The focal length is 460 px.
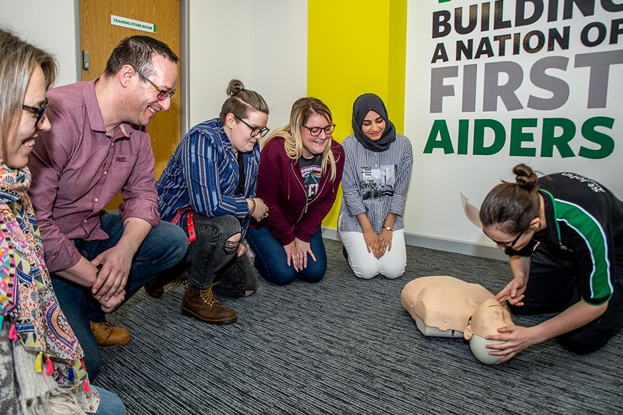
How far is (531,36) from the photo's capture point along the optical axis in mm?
2894

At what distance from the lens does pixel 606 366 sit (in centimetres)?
169

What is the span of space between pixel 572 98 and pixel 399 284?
156 cm

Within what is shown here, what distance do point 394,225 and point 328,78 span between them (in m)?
1.51

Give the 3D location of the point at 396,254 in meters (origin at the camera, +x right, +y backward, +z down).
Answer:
(0.50, -2.75, 0.28)

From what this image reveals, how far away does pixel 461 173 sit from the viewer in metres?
3.27

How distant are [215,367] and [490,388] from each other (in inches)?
37.3

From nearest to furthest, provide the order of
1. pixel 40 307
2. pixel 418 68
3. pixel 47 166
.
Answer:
pixel 40 307, pixel 47 166, pixel 418 68

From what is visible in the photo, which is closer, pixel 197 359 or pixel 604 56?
pixel 197 359

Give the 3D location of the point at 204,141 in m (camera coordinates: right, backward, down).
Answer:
(-0.47, -2.01, -0.29)

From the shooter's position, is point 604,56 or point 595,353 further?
point 604,56

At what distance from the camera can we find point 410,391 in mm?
1514

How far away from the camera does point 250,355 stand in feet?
5.70

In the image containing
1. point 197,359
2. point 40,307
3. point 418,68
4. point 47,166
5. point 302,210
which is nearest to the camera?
point 40,307

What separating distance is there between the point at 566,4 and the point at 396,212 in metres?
1.61

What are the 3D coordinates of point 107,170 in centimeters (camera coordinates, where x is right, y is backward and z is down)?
(-71, -161, -13)

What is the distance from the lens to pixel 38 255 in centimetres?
104

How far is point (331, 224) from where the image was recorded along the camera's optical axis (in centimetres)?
386

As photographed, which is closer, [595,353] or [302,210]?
[595,353]

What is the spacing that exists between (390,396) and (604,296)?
0.77 metres

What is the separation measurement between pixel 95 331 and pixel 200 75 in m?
2.94

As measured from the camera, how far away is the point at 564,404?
1452 mm

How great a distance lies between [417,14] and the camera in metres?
3.34
